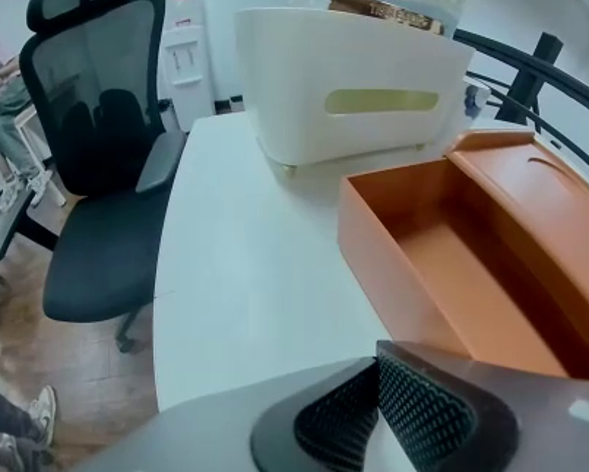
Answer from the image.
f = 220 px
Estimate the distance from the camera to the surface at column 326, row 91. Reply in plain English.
The surface at column 326, row 91 lies at roughly 0.137 m from the camera.
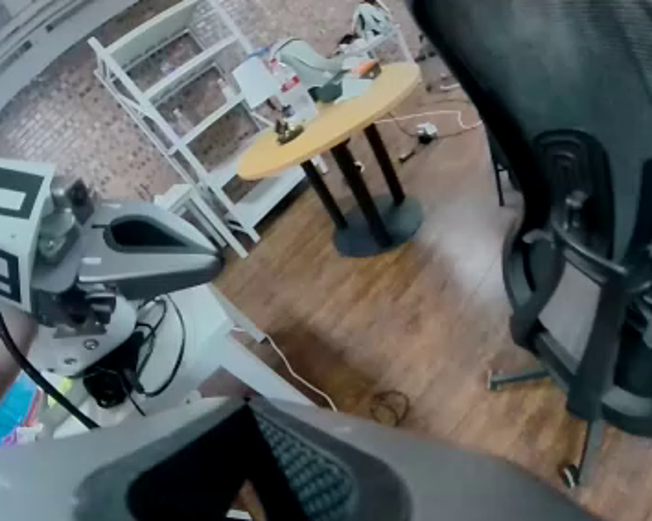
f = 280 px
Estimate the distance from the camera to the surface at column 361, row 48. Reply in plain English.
The surface at column 361, row 48 lies at roughly 2.525 m from the camera.
